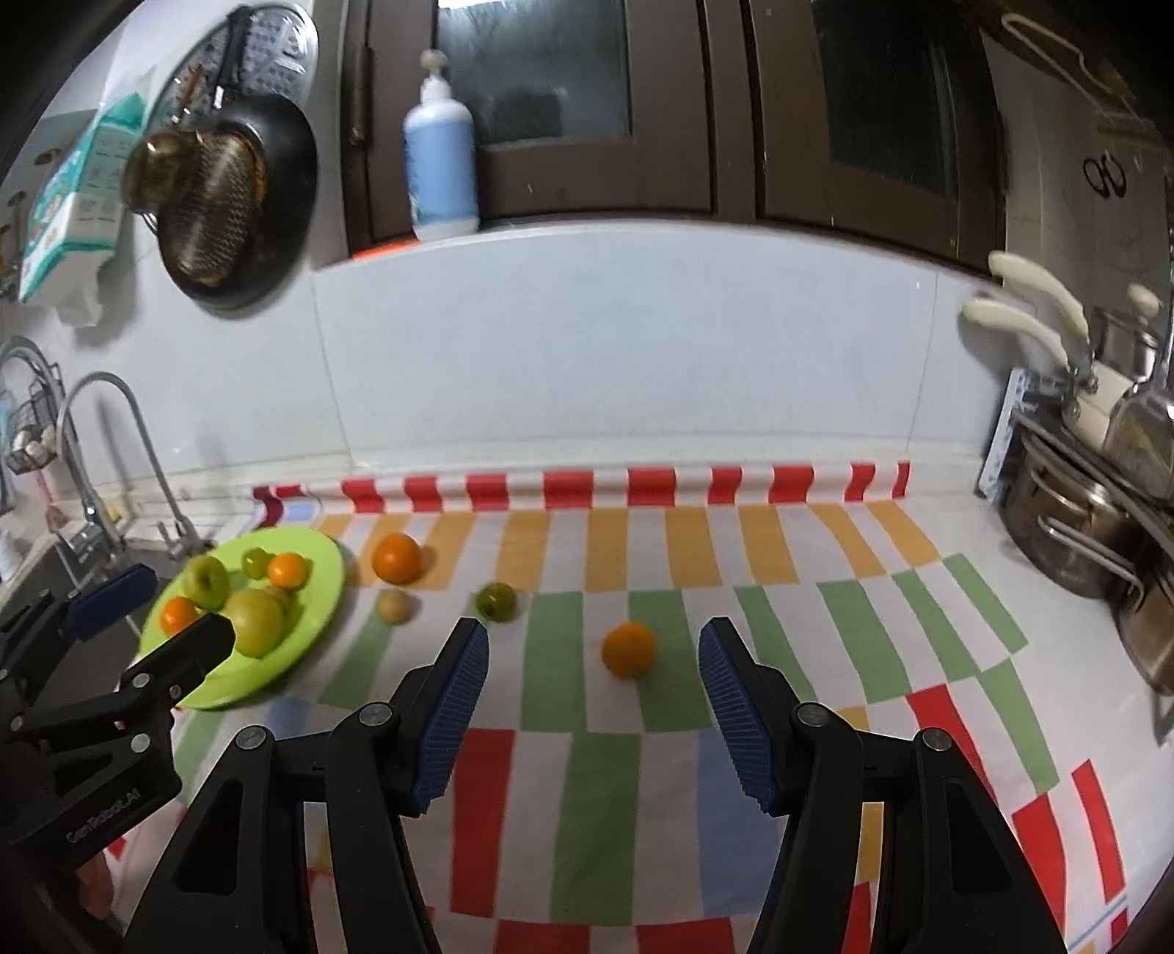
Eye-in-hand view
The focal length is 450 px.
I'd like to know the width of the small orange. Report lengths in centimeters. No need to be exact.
3 cm

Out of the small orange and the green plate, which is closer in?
the small orange

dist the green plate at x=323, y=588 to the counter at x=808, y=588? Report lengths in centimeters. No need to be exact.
38 cm

